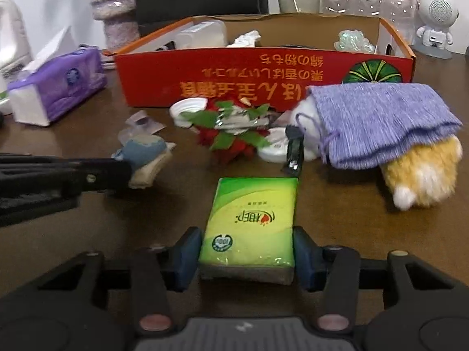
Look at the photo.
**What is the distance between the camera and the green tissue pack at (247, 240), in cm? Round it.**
13 cm

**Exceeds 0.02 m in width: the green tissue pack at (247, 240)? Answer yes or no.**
Yes

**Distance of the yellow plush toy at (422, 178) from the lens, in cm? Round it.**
16 cm

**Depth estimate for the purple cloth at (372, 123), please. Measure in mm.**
178 mm

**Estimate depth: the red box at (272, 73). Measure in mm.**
276 mm

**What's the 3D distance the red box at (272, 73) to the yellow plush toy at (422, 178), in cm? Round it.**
17 cm

